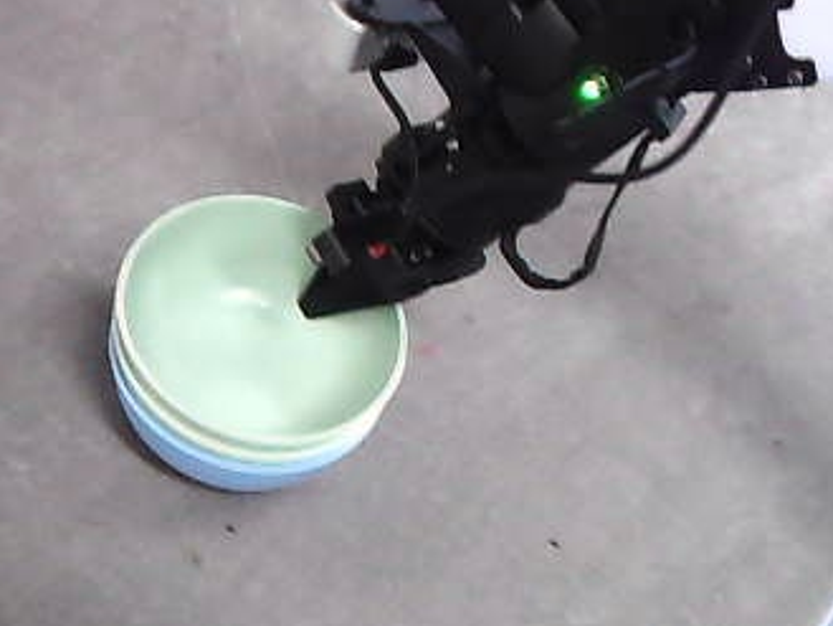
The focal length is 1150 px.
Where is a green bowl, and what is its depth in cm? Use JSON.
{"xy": [216, 340], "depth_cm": 56.7}
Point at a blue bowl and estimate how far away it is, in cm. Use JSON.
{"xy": [188, 459], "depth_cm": 54.2}
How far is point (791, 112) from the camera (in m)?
0.822
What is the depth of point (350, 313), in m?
0.568
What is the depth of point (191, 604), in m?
0.545
